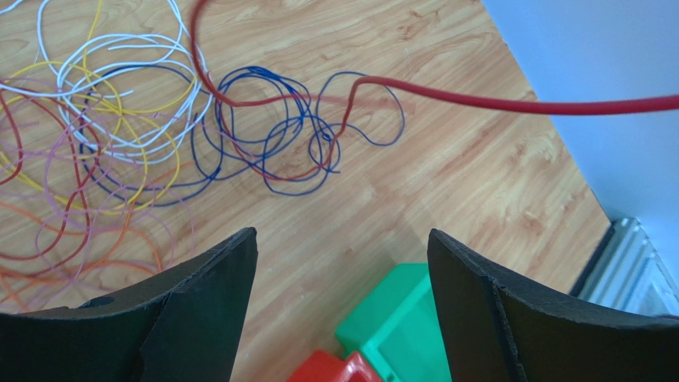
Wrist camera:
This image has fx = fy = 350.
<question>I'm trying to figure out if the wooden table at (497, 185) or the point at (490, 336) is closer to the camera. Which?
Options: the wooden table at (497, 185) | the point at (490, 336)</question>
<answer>the point at (490, 336)</answer>
